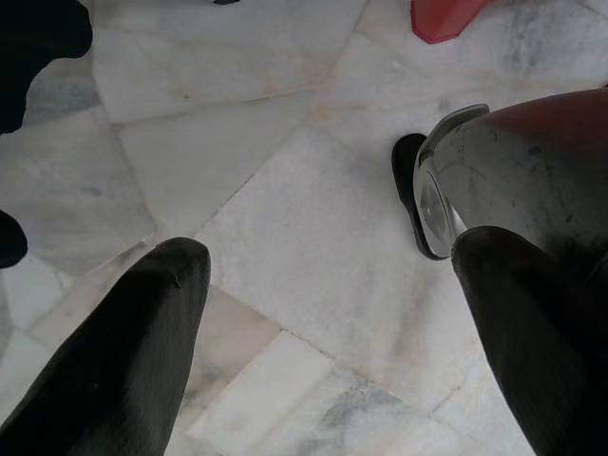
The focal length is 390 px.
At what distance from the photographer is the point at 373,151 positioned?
588 millimetres

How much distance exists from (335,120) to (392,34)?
0.144 meters

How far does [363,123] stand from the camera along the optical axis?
58.2 centimetres

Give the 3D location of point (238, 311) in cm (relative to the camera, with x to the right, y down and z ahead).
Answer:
(-11.9, 14.4, 66.4)

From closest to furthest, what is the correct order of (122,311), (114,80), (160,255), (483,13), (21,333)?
(122,311)
(160,255)
(483,13)
(114,80)
(21,333)

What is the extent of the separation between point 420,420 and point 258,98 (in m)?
0.599

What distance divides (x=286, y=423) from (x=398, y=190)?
0.459 metres

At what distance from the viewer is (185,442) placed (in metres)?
0.735

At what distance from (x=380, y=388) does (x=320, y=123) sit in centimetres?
45.2

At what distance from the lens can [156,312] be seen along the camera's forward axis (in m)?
0.066

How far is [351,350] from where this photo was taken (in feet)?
2.143

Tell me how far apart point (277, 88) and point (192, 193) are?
21.6 cm

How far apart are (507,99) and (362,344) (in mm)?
439

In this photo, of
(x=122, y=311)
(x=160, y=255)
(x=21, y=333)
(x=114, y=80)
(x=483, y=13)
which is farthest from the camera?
(x=21, y=333)

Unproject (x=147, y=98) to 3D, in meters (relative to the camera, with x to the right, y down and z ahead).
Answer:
(-0.255, -0.205, 0.613)

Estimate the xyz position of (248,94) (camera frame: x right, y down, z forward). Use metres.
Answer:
(-0.092, -0.204, 0.595)

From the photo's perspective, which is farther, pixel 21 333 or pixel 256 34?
pixel 21 333

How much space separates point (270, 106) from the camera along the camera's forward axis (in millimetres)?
594

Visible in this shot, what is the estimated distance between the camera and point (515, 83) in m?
0.551

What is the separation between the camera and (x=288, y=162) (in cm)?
60.6

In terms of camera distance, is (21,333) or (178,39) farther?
(21,333)

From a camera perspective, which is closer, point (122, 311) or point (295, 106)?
point (122, 311)

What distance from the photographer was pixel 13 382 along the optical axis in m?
0.757
